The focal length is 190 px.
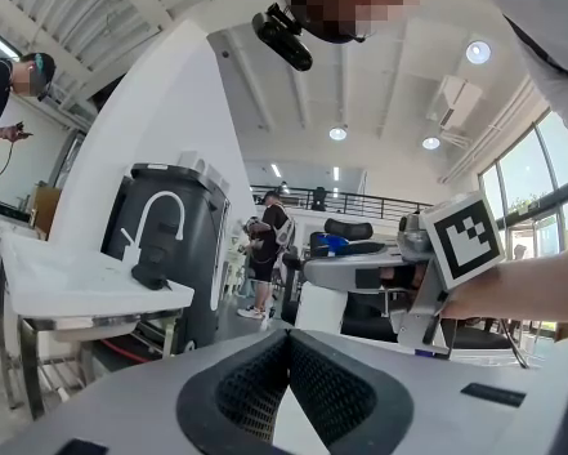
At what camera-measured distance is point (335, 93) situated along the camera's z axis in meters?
5.216

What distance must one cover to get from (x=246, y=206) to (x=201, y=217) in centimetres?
345.9

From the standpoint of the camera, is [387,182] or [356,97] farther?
[387,182]

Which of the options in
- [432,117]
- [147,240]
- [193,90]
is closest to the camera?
[147,240]

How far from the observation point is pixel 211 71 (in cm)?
247.9

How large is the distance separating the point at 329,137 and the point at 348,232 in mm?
6298

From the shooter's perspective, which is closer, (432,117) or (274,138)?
(432,117)

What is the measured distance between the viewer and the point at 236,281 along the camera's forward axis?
3.669 m

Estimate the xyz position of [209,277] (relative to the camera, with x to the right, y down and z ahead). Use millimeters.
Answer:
(-466, 311, 1136)

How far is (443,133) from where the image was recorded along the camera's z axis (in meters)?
4.466

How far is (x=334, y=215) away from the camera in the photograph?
20.028 feet

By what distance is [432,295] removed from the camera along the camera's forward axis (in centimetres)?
13.9

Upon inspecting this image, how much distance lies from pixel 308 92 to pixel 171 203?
20.392ft

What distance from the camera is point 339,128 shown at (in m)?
5.169

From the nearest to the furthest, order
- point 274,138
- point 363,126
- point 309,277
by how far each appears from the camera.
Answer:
point 309,277 → point 363,126 → point 274,138

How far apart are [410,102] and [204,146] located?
5815 mm

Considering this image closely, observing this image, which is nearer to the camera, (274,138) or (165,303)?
(165,303)

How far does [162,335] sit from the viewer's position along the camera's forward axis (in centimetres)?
54.2

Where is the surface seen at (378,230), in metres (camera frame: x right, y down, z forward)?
(2.930, 0.061, 5.694)

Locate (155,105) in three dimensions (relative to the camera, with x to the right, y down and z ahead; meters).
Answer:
(-0.819, -0.796, 1.000)

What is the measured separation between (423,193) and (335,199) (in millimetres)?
3112

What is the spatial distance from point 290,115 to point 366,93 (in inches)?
103.63

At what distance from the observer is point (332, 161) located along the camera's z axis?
6.577 metres
